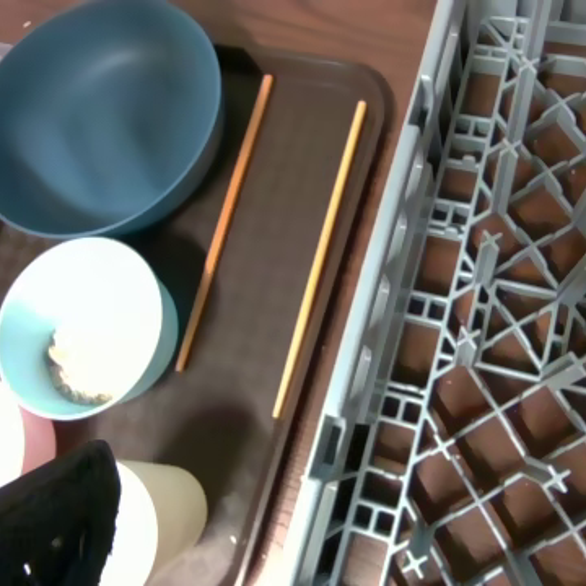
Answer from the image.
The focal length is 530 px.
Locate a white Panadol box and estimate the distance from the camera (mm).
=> I can't answer that: there isn't a white Panadol box in the photo.
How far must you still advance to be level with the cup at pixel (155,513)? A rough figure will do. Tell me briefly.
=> Around 125 mm to go.
